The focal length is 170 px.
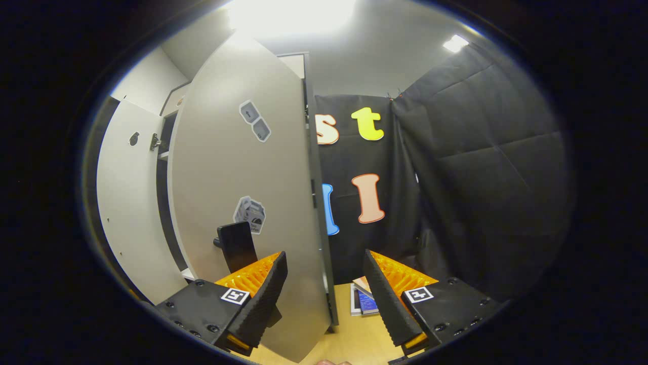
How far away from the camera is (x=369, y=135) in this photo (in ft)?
3.234

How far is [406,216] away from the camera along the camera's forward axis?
36.13 inches

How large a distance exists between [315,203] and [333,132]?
751 millimetres

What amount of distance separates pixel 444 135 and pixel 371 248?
82.3cm

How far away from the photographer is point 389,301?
0.066 meters

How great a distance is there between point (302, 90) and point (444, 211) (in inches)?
34.89

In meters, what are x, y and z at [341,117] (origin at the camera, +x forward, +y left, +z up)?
(0.989, -0.119, 0.519)

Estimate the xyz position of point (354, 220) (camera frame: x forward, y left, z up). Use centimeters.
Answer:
(87.0, -16.7, -21.9)

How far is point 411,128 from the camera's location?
2.866ft

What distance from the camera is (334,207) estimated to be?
2.803 feet

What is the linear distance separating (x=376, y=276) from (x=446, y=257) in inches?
37.35

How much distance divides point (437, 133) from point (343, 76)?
951mm

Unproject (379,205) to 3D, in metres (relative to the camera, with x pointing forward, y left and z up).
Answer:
(0.920, -0.333, -0.129)

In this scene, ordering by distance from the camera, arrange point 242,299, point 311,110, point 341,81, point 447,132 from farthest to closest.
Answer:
1. point 341,81
2. point 447,132
3. point 311,110
4. point 242,299

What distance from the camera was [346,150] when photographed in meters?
0.929

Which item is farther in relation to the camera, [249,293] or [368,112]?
[368,112]

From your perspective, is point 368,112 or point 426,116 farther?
point 368,112

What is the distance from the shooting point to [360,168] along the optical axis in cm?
92.6

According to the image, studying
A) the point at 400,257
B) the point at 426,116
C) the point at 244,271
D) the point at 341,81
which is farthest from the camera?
the point at 341,81

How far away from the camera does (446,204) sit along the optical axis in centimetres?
66.6

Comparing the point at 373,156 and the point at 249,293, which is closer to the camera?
the point at 249,293

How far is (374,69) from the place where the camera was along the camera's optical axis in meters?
1.017

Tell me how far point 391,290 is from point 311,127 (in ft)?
1.074
